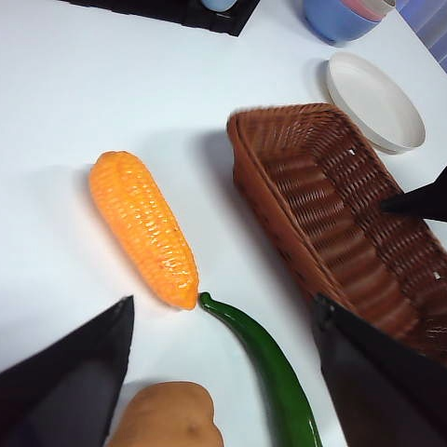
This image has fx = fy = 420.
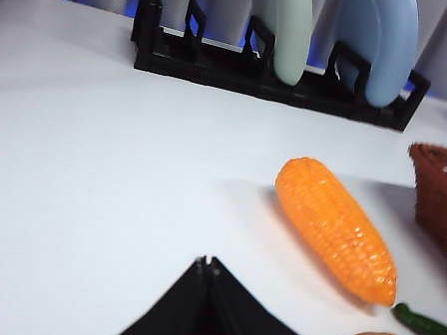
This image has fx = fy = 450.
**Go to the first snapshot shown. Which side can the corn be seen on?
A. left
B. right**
A.

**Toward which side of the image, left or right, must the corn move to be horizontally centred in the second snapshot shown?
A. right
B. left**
B.

